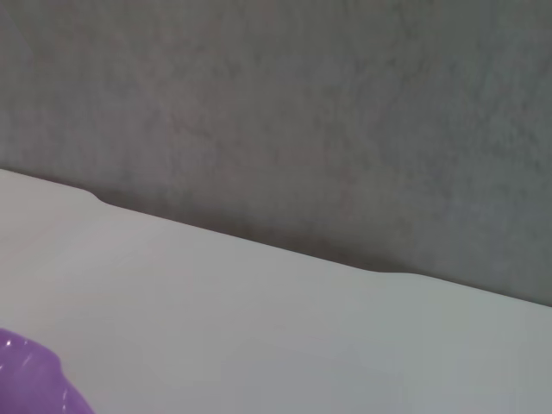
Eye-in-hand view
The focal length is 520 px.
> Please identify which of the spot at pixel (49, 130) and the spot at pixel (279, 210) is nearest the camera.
The spot at pixel (279, 210).
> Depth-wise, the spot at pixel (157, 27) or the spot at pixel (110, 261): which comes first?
The spot at pixel (110, 261).
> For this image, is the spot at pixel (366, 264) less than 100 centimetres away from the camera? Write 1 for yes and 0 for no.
1
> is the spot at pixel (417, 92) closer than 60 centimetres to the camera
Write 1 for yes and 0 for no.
1
